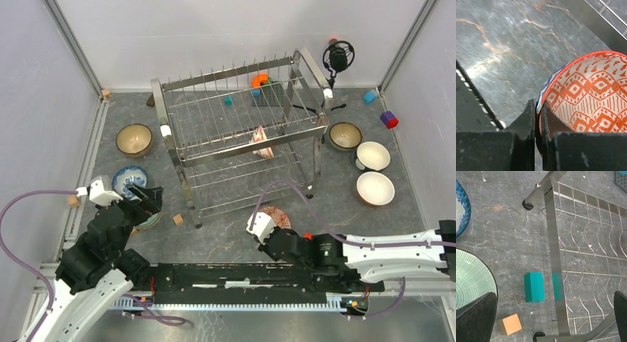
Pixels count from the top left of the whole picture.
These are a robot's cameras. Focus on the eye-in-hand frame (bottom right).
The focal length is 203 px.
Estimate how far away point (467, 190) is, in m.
0.344
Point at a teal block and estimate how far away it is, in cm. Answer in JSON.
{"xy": [533, 286], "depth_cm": 34.4}
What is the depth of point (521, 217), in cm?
39.5
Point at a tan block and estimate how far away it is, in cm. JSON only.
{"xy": [509, 323], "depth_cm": 30.3}
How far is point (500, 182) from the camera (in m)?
0.388
